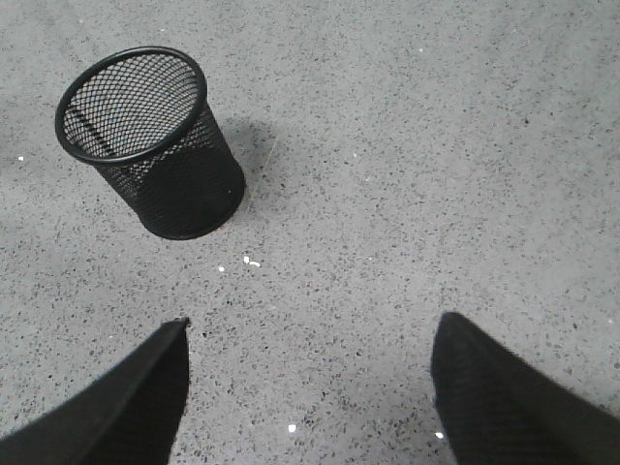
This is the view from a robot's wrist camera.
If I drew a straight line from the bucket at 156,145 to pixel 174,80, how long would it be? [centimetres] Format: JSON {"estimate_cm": 7.7}
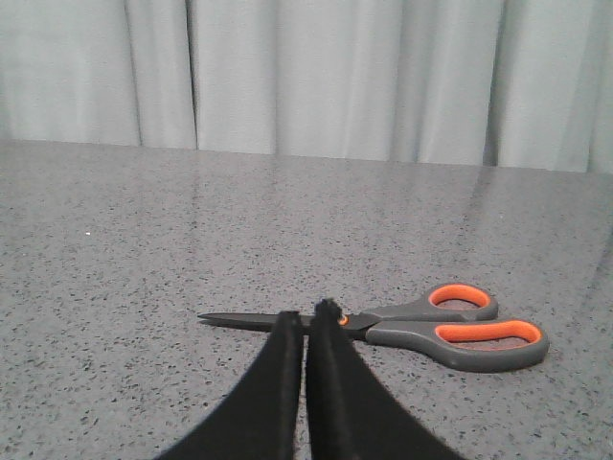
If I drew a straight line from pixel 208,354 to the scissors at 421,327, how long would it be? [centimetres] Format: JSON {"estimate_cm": 12.2}
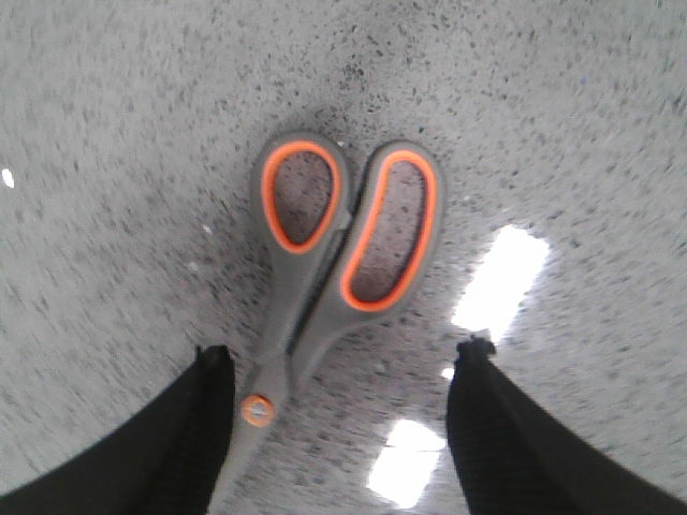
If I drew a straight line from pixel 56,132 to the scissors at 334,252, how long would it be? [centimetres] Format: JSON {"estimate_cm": 13.1}
